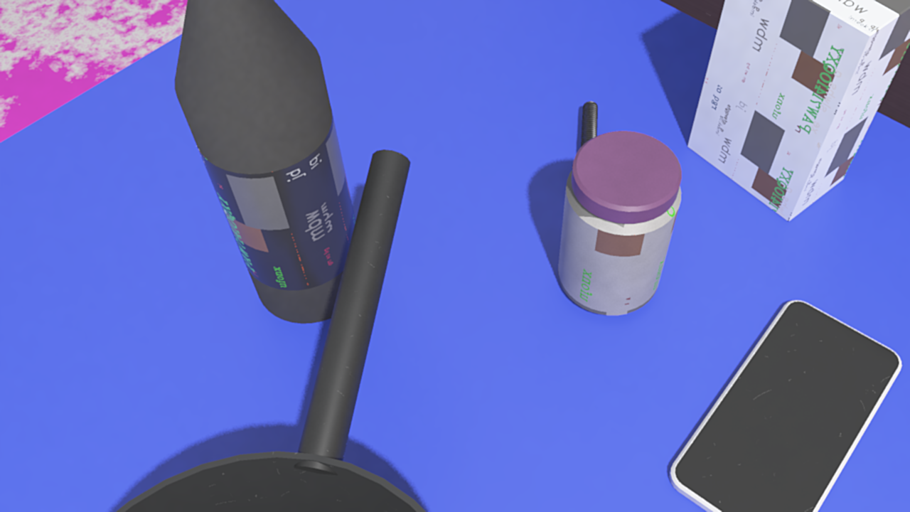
The jar located at [618, 221] is at a depth of 48.7cm.
Looking through the camera, the spot at [718, 503] is about 48.3cm away.
The distance of the phone located at [787, 417] from the jar located at [618, 221] is about 15.8cm.
The spot at [592, 357] sits 55.0cm from the camera.
Comparing the spot at [801, 364] with the spot at [237, 102], the nearer to the camera is the spot at [237, 102].
The spot at [718, 503] lies at a distance from the spot at [592, 357] of about 11.6cm.
